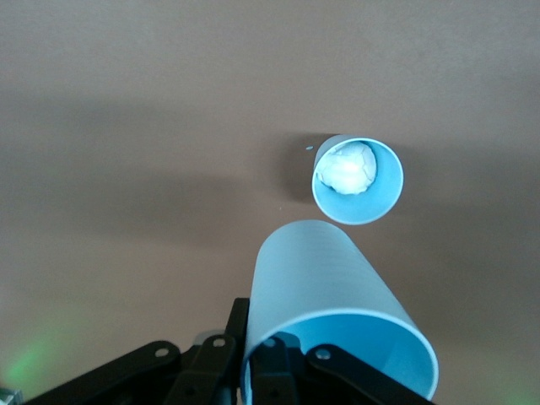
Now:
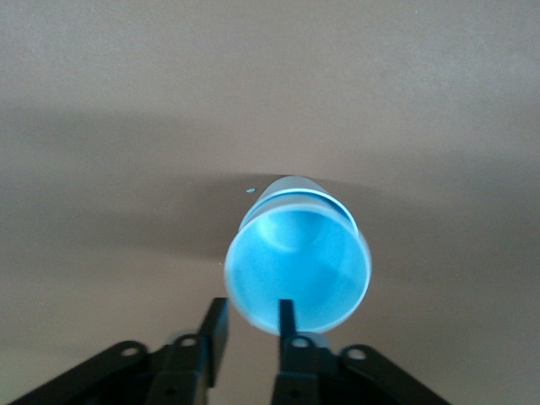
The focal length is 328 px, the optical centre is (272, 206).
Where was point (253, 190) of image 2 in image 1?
[311, 147]
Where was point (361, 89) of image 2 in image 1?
[403, 66]
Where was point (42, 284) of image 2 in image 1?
[134, 223]
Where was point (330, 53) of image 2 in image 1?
[380, 37]
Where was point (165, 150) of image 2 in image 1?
[243, 114]
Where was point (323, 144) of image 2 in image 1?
[370, 111]
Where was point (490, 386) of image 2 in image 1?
[494, 317]
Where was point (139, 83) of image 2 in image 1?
[226, 59]
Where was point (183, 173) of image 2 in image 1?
[256, 132]
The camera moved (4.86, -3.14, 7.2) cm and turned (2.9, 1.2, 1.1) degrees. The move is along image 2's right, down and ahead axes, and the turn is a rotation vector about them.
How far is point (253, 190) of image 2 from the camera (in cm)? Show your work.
Same point in image 1: (311, 147)
Lens distortion: small
Without the rotation = (311, 147) rotated by (-2.9, -1.2, -1.1) degrees = (303, 163)
Parallax in x = 303 − 253 = 50 px
Pixels from centre = 303 − 272 = 31 px
Depth = (focal length × move right − pixels from centre × move ahead) / parallax = (328 × 4.86 − 31 × 7.2) / 50 = (1594.08 − 223.2) / 50 = 1370.88 / 50 = 27.4 cm
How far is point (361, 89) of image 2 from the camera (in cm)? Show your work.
Same point in image 1: (403, 66)
Lens distortion: small
Without the rotation = (403, 66) rotated by (-2.9, -1.2, -1.1) degrees = (390, 84)
Parallax in x = 390 − 361 = 29 px
Pixels from centre = 390 − 272 = 118 px
Depth = (focal length × move right − pixels from centre × move ahead) / parallax = (328 × 4.86 − 118 × 7.2) / 29 = (1594.08 − 849.6) / 29 = 744.48 / 29 = 25.7 cm
